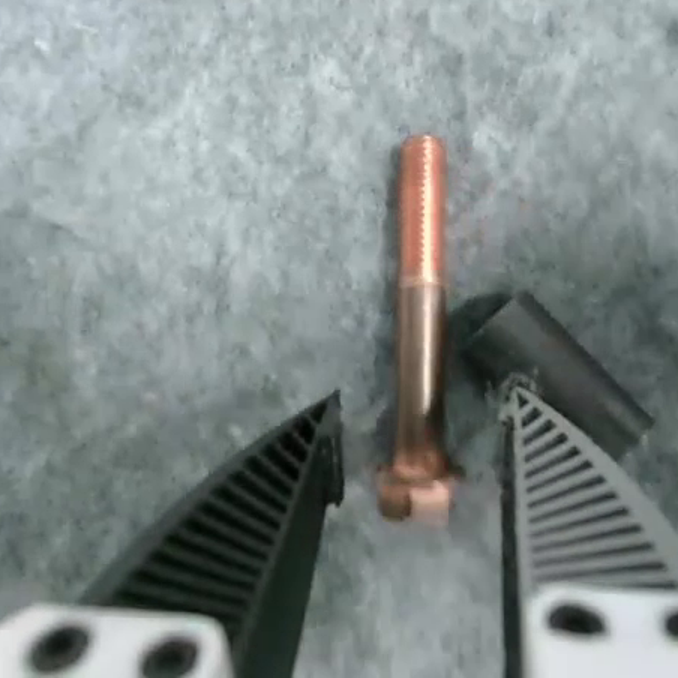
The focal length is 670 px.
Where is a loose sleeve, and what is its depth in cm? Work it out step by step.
Pixel: (549, 363)
Opposite edges: (483, 317), (621, 455)
Size in the image = √((621 - 483)² + (455 - 317)²) = 195 px
True size ≈ 3.4 cm
Distance from the camera = focal length × true size / size in the image = 670 × 3.4 / 195 = 11.7 cm
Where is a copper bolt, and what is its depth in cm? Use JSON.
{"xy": [420, 257], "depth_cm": 13.0}
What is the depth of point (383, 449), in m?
0.14
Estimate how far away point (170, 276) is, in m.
0.15
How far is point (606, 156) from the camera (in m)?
0.13
